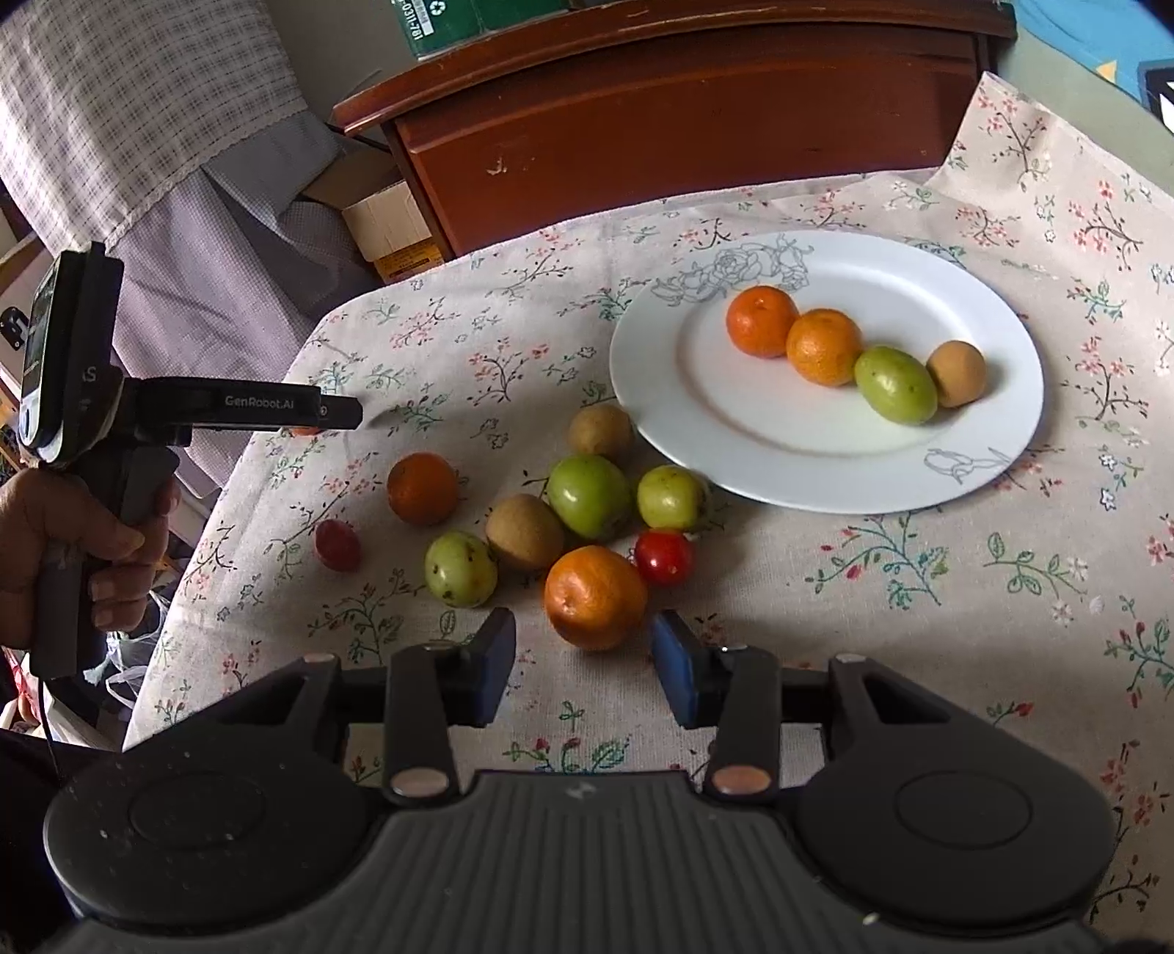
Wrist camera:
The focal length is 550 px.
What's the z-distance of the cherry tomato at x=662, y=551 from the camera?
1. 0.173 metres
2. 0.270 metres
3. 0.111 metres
1
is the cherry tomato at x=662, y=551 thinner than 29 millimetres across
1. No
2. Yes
2
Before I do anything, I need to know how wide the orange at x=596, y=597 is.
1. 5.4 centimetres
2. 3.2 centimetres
2
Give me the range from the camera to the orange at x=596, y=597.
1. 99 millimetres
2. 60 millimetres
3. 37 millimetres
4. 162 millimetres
4
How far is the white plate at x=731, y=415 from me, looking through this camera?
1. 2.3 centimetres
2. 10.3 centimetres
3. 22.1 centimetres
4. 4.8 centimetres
3
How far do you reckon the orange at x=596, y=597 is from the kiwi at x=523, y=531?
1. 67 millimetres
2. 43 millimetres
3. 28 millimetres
2
